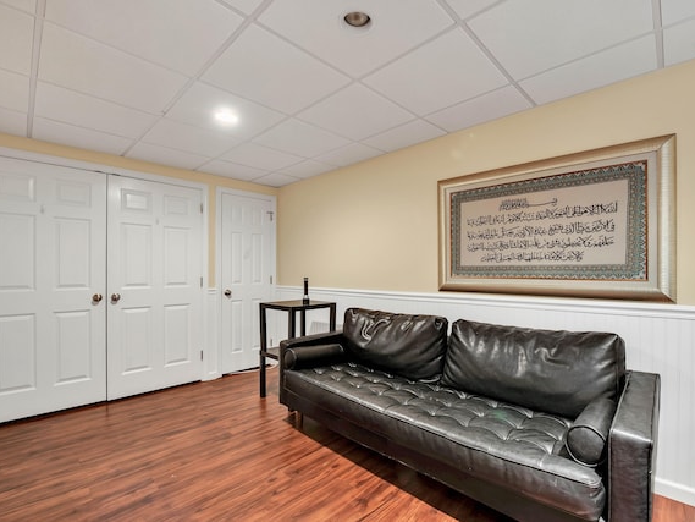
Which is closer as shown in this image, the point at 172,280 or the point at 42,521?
the point at 42,521

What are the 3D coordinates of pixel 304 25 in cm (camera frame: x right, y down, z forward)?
(-19, -106, 156)

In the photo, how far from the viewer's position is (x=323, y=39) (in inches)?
65.4

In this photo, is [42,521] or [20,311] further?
[20,311]

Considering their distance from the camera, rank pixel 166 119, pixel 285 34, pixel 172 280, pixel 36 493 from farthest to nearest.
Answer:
pixel 172 280
pixel 166 119
pixel 36 493
pixel 285 34

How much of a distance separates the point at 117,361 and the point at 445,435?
3207 mm

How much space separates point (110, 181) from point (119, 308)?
122 centimetres

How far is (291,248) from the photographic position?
446 centimetres

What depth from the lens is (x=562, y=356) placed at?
1.91 metres

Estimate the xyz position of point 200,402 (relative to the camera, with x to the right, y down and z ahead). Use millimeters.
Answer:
(-1370, 1329, 3302)

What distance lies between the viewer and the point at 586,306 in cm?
211

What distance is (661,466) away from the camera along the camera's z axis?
1.84 m

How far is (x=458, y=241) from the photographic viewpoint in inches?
108

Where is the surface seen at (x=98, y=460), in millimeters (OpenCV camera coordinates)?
(-1631, 1306, 2332)

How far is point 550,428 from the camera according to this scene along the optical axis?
1.70m

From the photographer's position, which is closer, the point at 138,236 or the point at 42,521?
the point at 42,521

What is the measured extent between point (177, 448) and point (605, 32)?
3.47 metres

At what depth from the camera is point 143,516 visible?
1789mm

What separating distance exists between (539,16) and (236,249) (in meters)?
3.64

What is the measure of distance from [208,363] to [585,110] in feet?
13.7

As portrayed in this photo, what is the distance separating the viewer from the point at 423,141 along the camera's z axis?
2.96 m

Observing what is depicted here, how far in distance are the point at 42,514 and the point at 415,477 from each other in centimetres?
199

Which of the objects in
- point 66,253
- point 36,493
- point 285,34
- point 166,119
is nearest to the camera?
point 285,34
